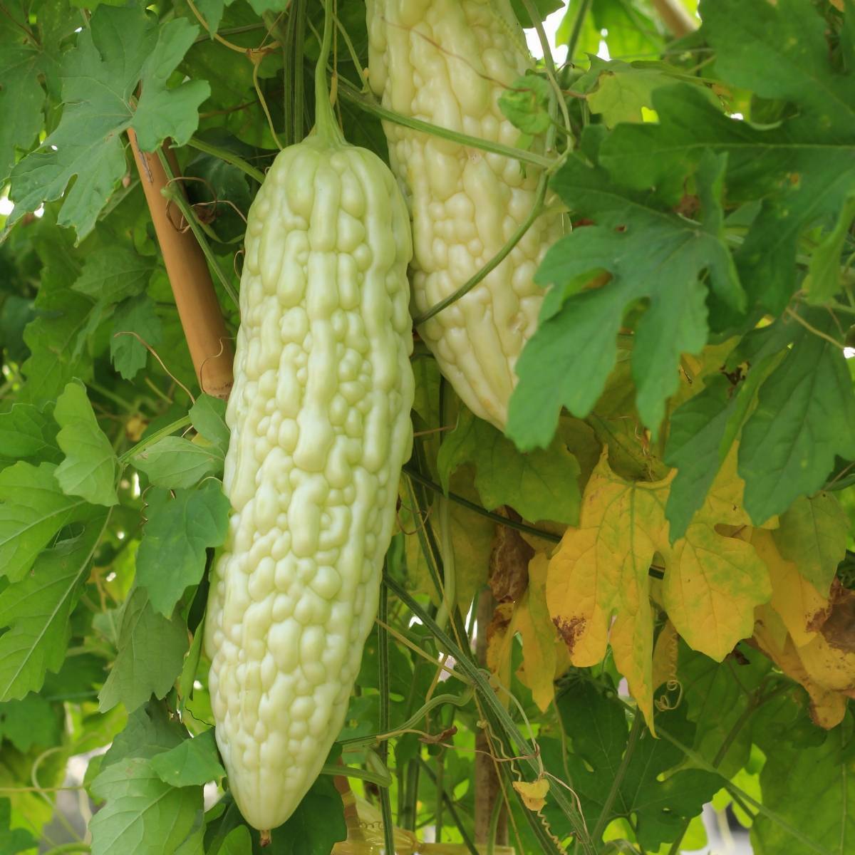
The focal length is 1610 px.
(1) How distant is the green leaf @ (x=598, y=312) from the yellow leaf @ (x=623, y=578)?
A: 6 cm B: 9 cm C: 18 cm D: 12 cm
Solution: C: 18 cm
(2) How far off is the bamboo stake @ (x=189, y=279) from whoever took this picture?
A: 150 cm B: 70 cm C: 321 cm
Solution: B: 70 cm
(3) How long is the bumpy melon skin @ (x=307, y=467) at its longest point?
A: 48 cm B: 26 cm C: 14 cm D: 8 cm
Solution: B: 26 cm
